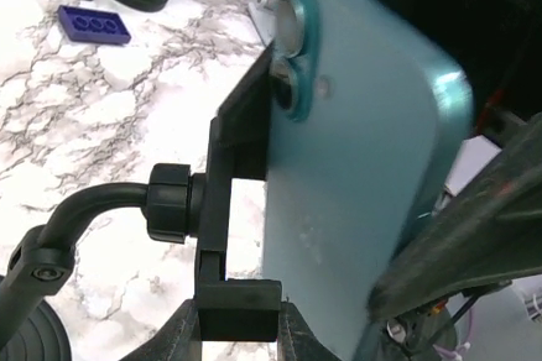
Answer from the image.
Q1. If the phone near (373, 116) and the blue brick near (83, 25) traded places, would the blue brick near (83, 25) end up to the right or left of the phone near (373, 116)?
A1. right

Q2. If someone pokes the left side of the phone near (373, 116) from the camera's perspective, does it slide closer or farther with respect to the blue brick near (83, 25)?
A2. farther

